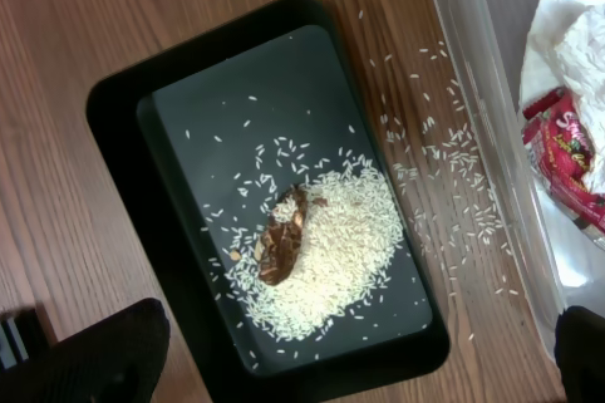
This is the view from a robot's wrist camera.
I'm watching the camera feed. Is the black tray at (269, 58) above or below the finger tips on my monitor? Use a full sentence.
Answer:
In the picture, the black tray at (269, 58) is above the finger tips.
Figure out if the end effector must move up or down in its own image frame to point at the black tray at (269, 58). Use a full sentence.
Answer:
In the camera picture, the vertical way to aim at the black tray at (269, 58) is up.
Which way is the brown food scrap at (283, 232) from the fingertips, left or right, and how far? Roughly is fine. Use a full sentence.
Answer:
The lateral offset of the brown food scrap at (283, 232) from the gripper fingertips is 6 centimeters to the left.
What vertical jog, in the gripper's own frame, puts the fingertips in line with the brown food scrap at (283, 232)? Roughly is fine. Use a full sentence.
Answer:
For the arm to point straight at the brown food scrap at (283, 232), its up/down shift in the end effector's frame is 9 centimeters down.
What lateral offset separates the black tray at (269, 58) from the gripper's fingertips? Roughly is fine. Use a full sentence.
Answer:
The left/right displacement of the black tray at (269, 58) relative to the tool tip is 7 centimeters to the left.
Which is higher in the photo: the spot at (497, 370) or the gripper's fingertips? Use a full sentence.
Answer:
The gripper's fingertips are higher in the photo.
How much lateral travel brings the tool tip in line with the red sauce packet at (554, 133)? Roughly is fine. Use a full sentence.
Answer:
The sideways correction needed to align the end effector with the red sauce packet at (554, 133) is 12 centimeters to the right.
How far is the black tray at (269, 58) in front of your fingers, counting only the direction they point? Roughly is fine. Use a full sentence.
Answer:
Projected onto the approach axis, the distance from the fingertips to the black tray at (269, 58) comes to 23 centimeters.
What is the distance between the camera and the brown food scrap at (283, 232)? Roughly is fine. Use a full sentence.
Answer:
In this image, the depth of the brown food scrap at (283, 232) is roughly 30 centimeters.
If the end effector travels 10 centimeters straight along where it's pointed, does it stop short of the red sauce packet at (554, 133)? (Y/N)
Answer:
Y
